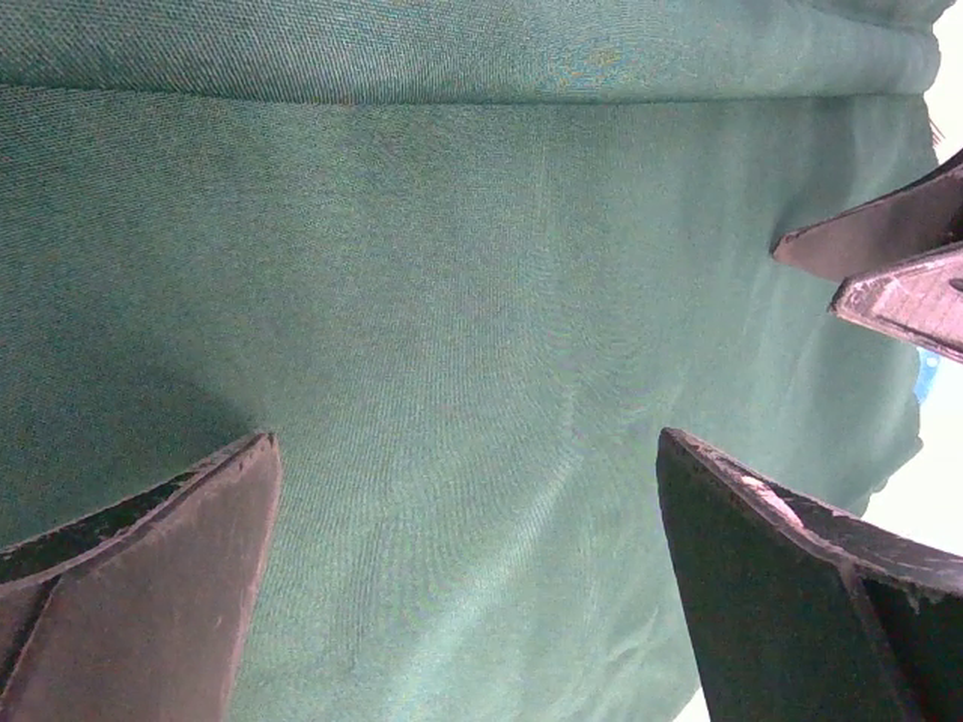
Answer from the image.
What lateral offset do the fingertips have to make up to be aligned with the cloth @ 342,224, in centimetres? 2.8 cm to the left
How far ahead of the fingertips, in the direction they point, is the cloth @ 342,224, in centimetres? 4.1 cm
